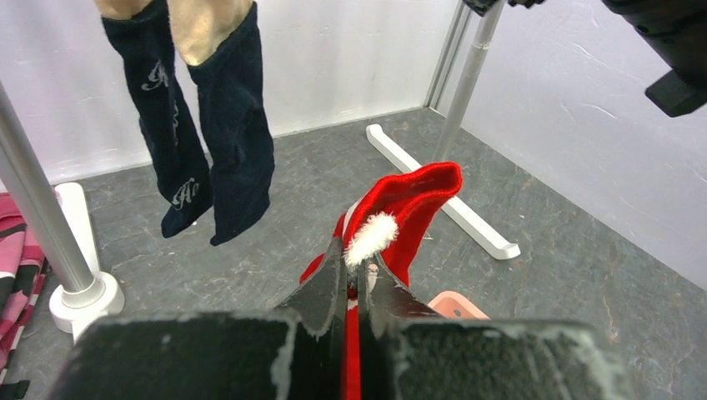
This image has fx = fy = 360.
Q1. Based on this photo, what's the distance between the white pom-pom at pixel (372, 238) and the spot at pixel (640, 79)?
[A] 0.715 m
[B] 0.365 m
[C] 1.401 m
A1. [A] 0.715 m

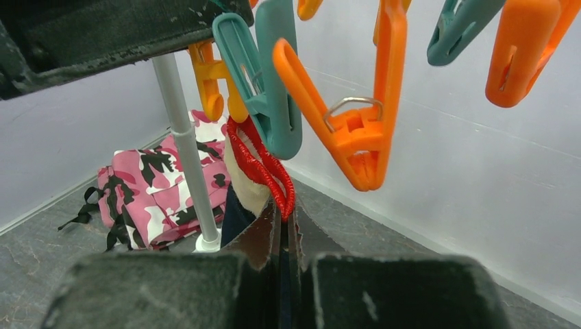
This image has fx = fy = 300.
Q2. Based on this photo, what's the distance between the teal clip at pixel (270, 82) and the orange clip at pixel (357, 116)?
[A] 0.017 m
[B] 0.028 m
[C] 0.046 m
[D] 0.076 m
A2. [B] 0.028 m

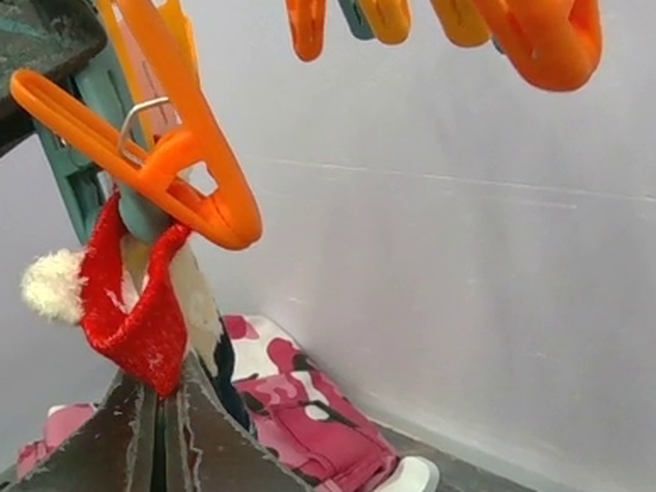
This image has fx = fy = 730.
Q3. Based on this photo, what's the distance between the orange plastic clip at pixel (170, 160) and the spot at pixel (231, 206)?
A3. 0.015 m

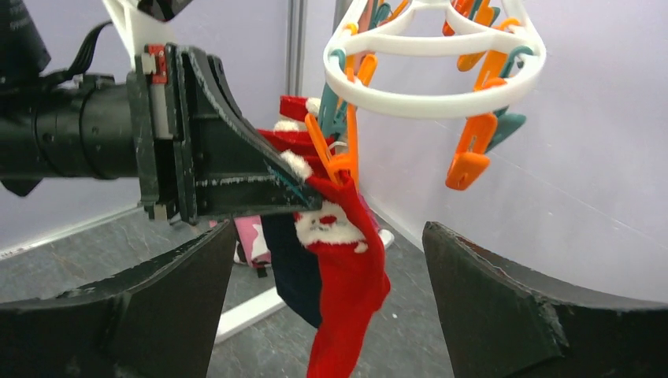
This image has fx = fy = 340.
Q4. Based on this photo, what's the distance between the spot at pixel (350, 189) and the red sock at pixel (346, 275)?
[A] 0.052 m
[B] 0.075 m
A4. [B] 0.075 m

